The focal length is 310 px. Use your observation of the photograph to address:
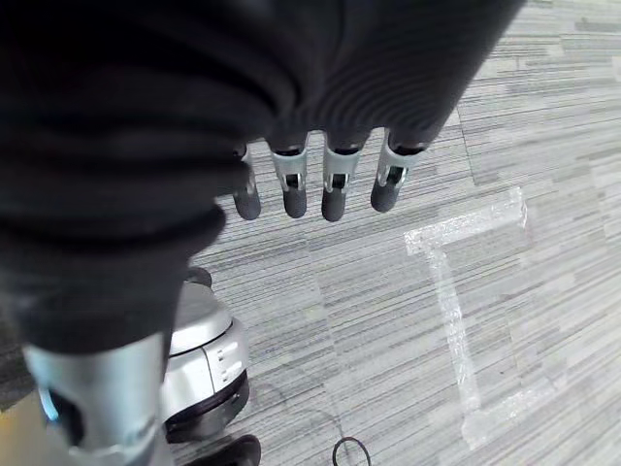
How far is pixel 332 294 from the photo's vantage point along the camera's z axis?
0.629m

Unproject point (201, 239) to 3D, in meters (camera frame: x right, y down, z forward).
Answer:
(-0.029, -0.003, 0.092)

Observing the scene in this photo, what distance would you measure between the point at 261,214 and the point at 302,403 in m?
0.379

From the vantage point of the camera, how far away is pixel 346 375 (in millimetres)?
630

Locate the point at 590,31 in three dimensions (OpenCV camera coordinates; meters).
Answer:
(0.829, -0.611, 0.843)

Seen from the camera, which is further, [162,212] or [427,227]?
[427,227]

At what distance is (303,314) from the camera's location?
0.610m

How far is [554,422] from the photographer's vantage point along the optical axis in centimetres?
77.4

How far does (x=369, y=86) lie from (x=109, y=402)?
0.162 m

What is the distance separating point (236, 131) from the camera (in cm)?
6.7

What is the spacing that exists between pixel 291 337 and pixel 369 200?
1.081 feet

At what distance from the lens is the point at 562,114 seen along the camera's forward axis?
80.5 cm

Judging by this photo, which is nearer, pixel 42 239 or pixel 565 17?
pixel 42 239

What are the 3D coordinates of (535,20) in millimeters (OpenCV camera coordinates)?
(622, -593, 792)

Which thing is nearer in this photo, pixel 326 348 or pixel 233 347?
pixel 233 347

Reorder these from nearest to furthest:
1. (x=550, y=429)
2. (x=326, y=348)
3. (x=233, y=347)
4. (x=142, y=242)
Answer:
1. (x=142, y=242)
2. (x=233, y=347)
3. (x=326, y=348)
4. (x=550, y=429)

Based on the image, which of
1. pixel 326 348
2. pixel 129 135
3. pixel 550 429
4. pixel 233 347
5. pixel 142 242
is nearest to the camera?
pixel 129 135

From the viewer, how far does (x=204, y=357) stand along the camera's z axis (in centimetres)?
24.0

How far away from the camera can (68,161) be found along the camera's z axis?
0.075m

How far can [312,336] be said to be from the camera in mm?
614

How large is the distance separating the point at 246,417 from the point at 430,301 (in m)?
0.455

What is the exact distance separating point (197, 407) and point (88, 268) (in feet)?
0.643
